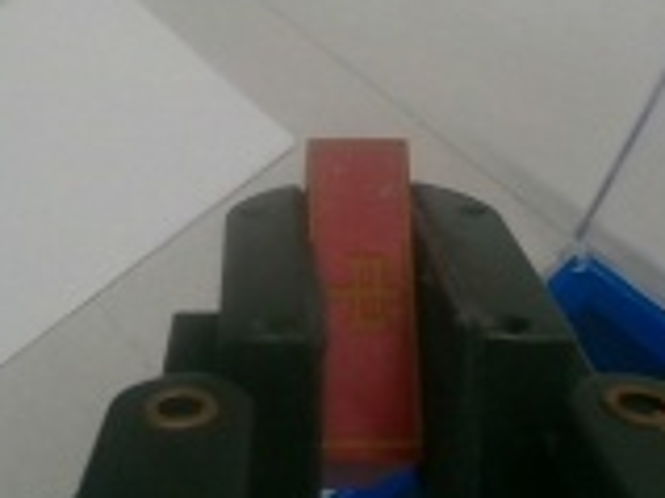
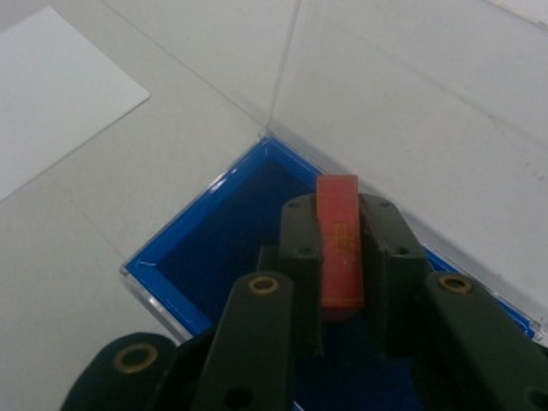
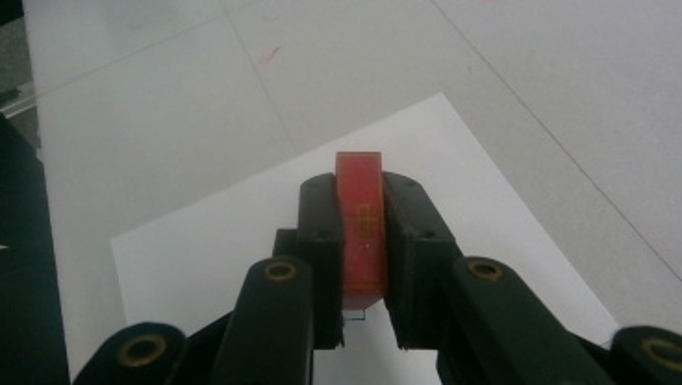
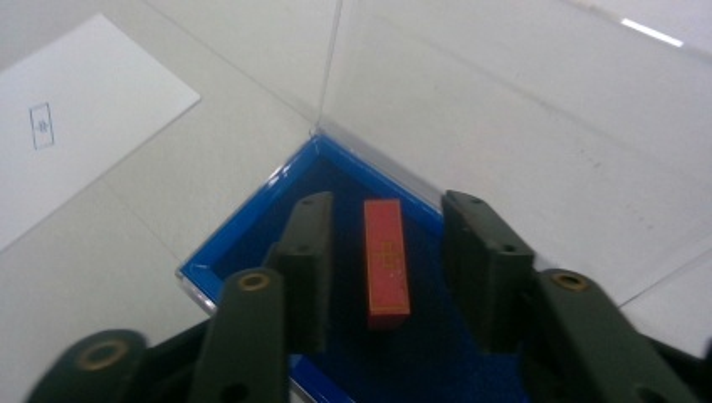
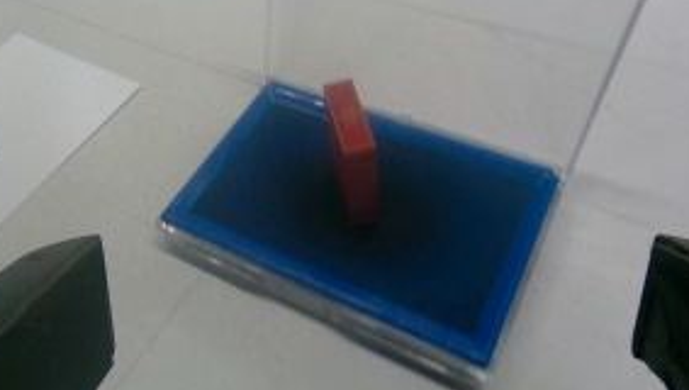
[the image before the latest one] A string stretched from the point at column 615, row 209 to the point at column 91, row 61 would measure 28.9 centimetres.
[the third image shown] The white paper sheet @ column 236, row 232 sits 15.3 centimetres from the camera.
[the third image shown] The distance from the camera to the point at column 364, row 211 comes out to 9.6 centimetres.
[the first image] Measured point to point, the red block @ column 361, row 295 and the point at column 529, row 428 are 2.5 centimetres apart.
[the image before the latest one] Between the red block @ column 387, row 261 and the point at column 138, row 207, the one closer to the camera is the red block @ column 387, row 261.
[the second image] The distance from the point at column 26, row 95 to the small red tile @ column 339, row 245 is 20.3 centimetres.
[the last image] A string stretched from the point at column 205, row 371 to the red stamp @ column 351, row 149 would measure 9.4 centimetres.
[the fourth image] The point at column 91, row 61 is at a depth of 21.2 centimetres.
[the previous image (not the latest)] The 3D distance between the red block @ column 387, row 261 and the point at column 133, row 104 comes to 17.9 centimetres.
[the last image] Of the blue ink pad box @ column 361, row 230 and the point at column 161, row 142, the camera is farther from the point at column 161, row 142.
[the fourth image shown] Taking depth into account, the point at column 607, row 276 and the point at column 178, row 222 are 18.8 centimetres apart.
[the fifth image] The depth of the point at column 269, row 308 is 19.7 centimetres.
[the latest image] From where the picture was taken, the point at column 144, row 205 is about 23.0 centimetres away.
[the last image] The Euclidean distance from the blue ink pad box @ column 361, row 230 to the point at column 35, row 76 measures 21.4 centimetres.
